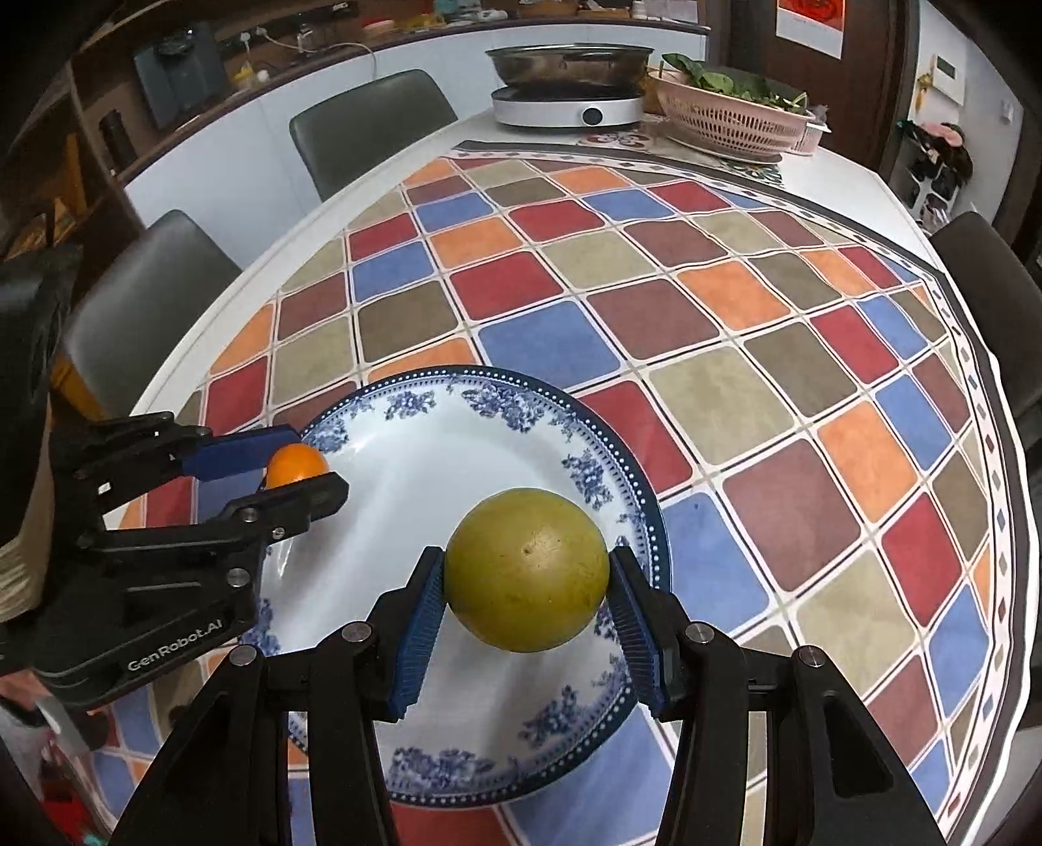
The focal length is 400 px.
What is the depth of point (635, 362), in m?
0.224
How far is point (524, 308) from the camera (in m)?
0.256
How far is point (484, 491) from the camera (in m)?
0.189
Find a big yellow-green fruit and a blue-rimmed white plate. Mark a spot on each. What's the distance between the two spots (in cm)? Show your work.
Big yellow-green fruit: pixel (526, 562), depth: about 9.1 cm
Blue-rimmed white plate: pixel (421, 444), depth: about 20.5 cm
Difference in the image plane: about 6.2 cm
Depth difference = 20.5 - 9.1 = 11.4 cm
Straight-line distance = sqrt(difference in the image plane^2 + depth difference^2) = sqrt(6.2^2 + 11.4^2) = 13.0 cm
